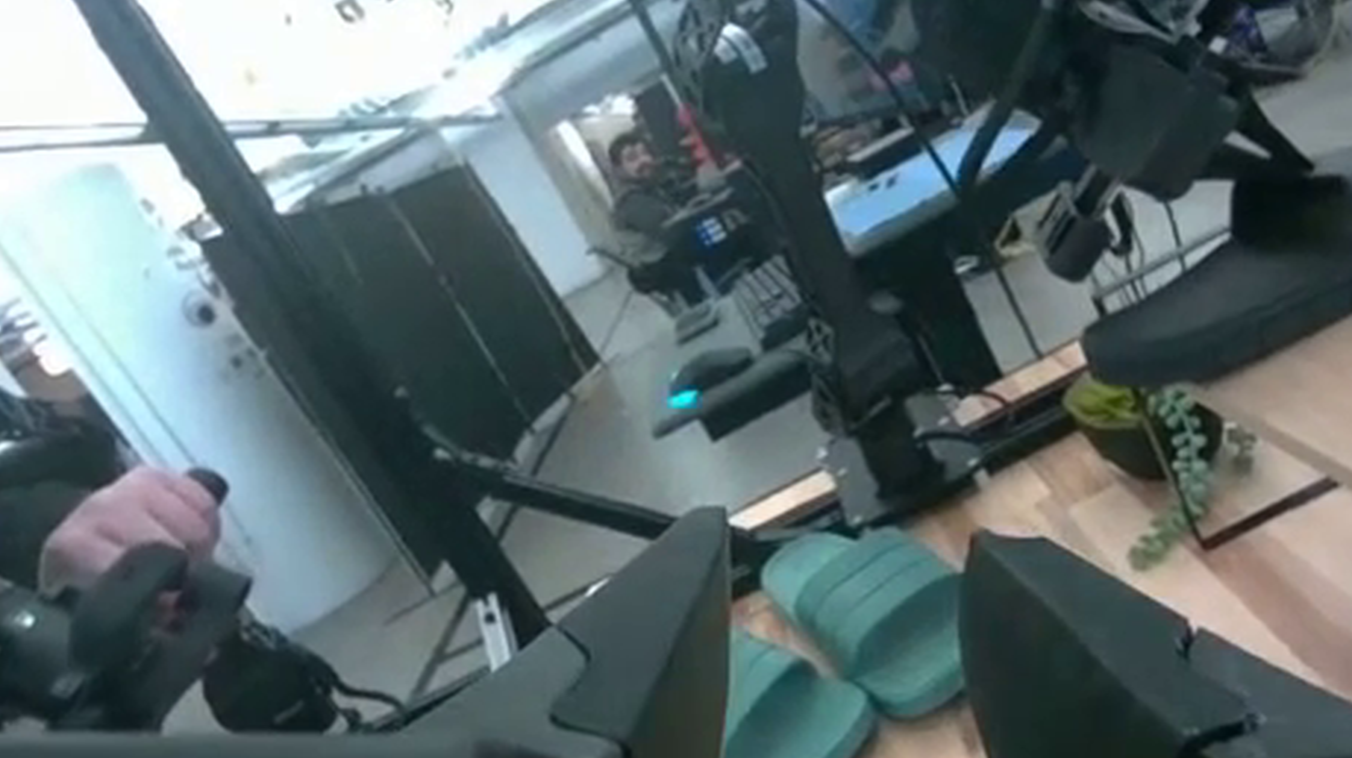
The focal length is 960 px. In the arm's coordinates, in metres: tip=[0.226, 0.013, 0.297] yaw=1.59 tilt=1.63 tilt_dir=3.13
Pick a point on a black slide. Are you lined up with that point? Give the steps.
Black slide: at (1338, 227)
Spot straight below the gripper: below the image
Gap right in the image ≈ 0.239 m
Gap up in the image ≈ 0.355 m
Image right, in the arm's axes = (cos(yaw), sin(yaw)) = (cos(1.59), sin(1.59)) = (-0.019, 1.000)
Image up, in the arm's axes = (-sin(yaw), cos(yaw)) = (-1.000, -0.019)
Move = gap right * image right + gap up * image up = 0.239 * (-0.019, 1.000) + 0.355 * (-1.000, -0.019) = (-0.360, 0.232) m
Goal = tip + move = (0.226, 0.013) + (-0.360, 0.232) = (-0.134, 0.245) m
Length of the move = sqrt((-0.360)^2 + 0.232^2) = 0.428 m
Lined up (within 0.02 m)? 0.428 >= 0.02, so no
